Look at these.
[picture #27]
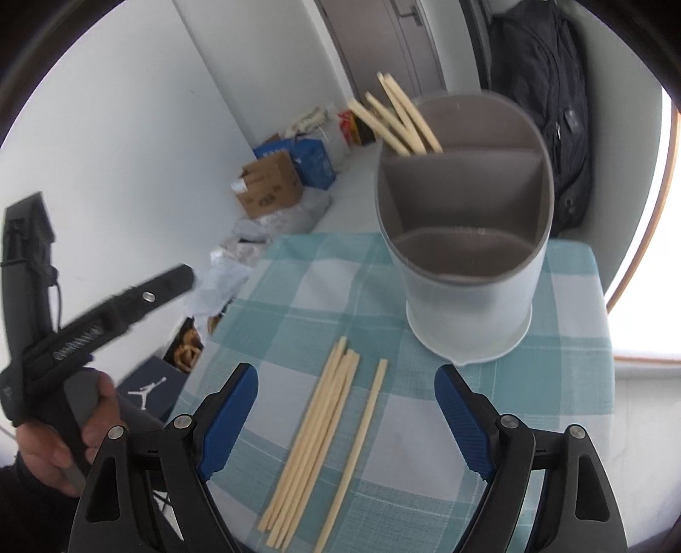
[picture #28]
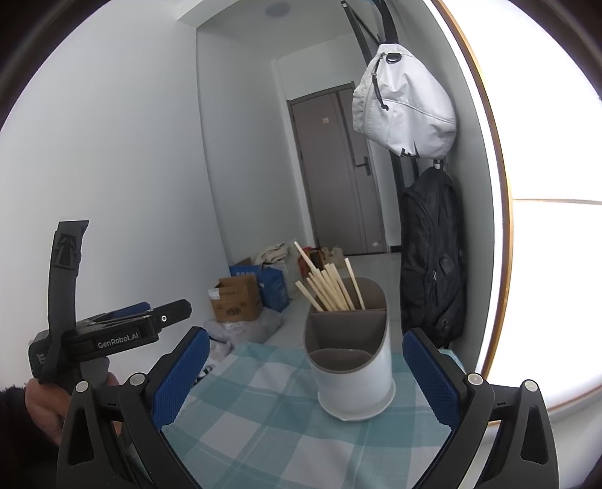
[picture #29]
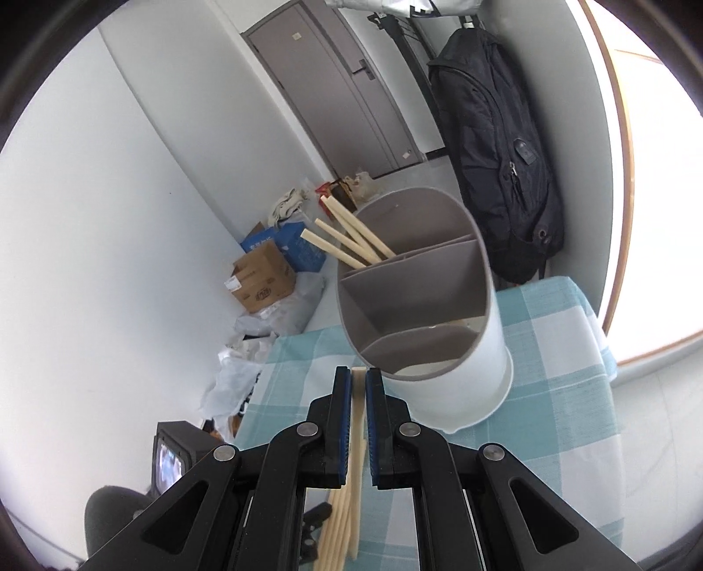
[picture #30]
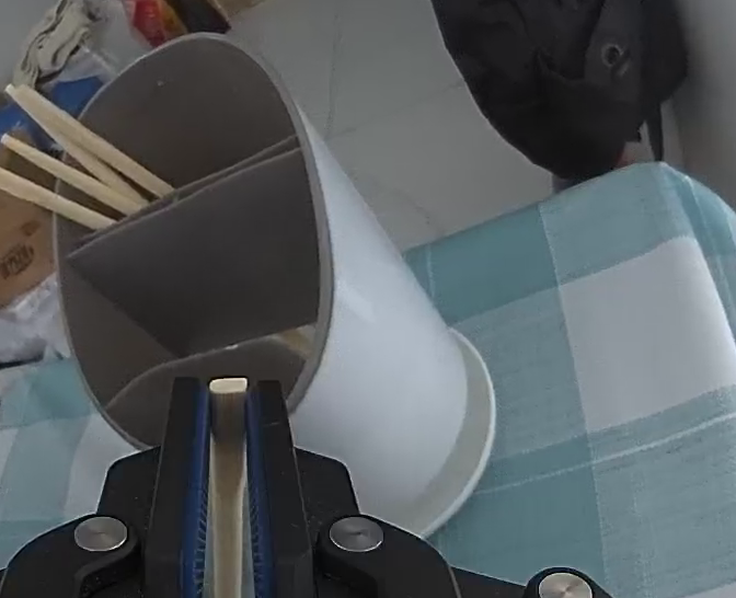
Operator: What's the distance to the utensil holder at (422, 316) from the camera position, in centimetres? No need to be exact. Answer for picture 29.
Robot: approximately 21 cm
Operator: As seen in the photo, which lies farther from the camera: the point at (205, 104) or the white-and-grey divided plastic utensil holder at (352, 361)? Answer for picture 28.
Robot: the point at (205, 104)
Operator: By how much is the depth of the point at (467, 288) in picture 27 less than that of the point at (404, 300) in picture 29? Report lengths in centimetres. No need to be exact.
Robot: 8 cm
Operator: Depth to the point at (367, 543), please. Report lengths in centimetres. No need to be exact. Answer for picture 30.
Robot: approximately 8 cm
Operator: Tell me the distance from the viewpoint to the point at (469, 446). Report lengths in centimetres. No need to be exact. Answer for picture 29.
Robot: approximately 20 cm
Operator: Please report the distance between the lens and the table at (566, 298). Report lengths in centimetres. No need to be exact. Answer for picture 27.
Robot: approximately 19 cm
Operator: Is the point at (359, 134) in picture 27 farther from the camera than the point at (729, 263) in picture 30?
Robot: yes
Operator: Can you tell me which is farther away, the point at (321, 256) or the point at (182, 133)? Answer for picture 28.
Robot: the point at (321, 256)
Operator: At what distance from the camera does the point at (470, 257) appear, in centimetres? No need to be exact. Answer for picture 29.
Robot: approximately 17 cm
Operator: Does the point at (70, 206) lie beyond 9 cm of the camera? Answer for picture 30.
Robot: yes
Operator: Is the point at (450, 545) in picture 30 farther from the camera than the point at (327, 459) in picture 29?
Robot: yes
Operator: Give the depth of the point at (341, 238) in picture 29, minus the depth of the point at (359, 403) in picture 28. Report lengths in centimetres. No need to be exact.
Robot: -5 cm
